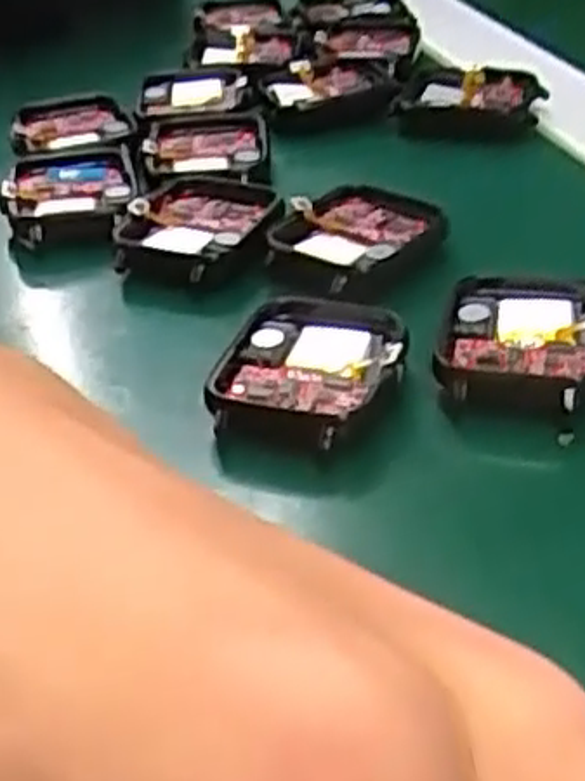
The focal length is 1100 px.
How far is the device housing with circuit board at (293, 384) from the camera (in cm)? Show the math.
Edge pixels: (205, 380), (403, 379)
Physical size ≈ 4.3 cm
Size in pixels = √((403 - 205)² + (380 - 379)²) = 198 px
Distance = focal length × physical size / size in pixels = 1100 × 4.3 / 198 = 23.9 cm
